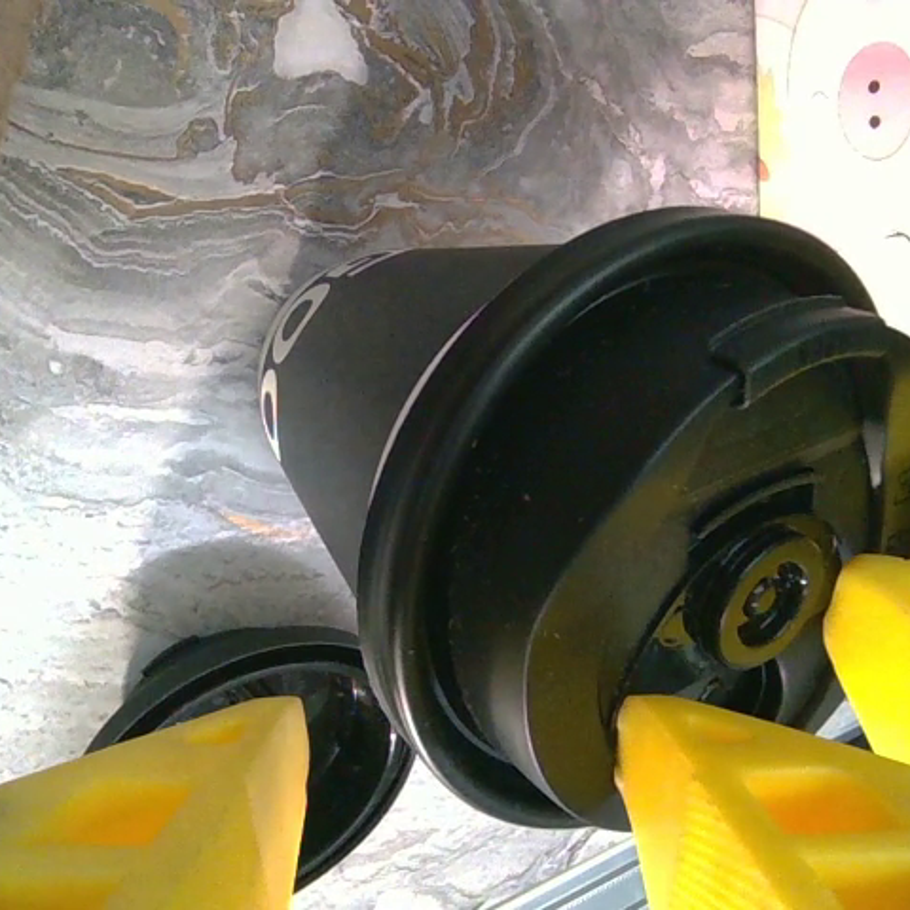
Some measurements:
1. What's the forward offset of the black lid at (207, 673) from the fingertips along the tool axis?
about 58 mm
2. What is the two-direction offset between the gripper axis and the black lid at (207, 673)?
56 mm to the left and 43 mm down
